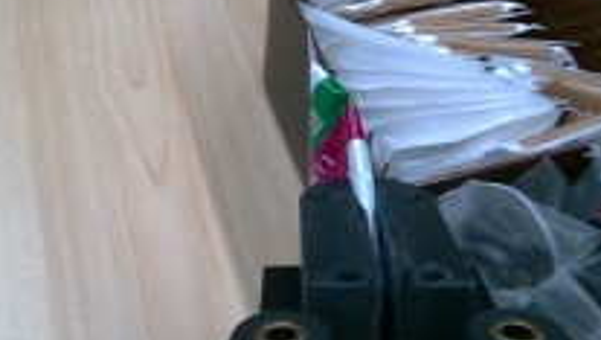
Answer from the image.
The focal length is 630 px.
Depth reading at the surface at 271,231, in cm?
The surface at 271,231 is at a depth of 22.5 centimeters.
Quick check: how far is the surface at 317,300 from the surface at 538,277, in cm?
Measured point to point, the surface at 317,300 and the surface at 538,277 are 10.5 centimeters apart.
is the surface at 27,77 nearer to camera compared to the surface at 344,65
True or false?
False
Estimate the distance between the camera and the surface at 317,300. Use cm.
The surface at 317,300 lies at roughly 7.8 centimeters from the camera.
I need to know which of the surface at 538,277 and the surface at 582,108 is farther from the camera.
Comparing how far the surface at 538,277 and the surface at 582,108 are from the camera, the farther is the surface at 582,108.
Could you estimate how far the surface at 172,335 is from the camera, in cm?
The depth of the surface at 172,335 is 19.8 centimeters.
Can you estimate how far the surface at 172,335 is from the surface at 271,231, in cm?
Straight-line distance, the surface at 271,231 to the surface at 172,335: 5.0 centimeters.
